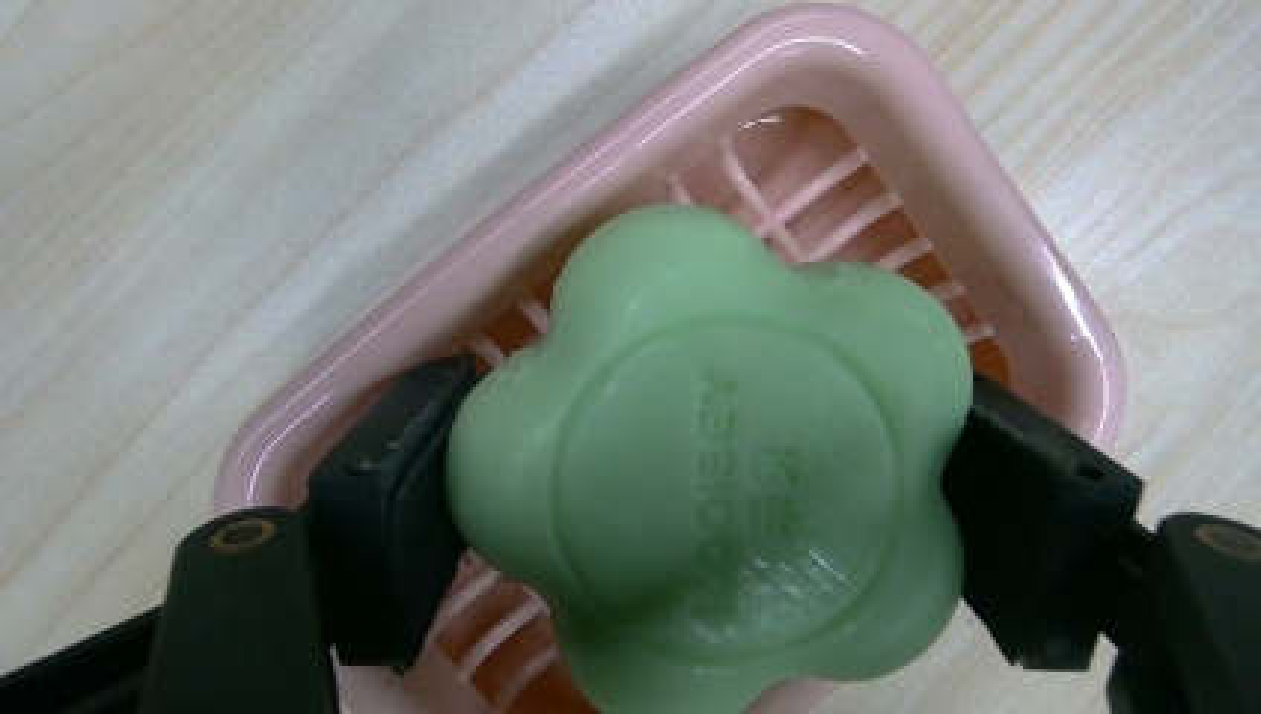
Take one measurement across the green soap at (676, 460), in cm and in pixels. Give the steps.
Physical span ≈ 5.3 cm
Opposite edges: (451, 450), (938, 473)
Span in the image = √((938 − 451)² + (473 − 450)²) = 488 px
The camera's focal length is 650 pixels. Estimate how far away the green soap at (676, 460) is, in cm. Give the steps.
Depth = focal length × physical span / span in the image = 650 × 5.3 / 488 = 7.1 cm
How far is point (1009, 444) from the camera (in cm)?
7.2
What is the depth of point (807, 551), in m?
0.07
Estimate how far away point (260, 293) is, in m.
0.12
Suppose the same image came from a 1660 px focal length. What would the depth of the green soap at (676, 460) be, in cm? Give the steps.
Depth = focal length × physical span / span in the image = 1660 × 5.3 / 488 = 18.0 cm
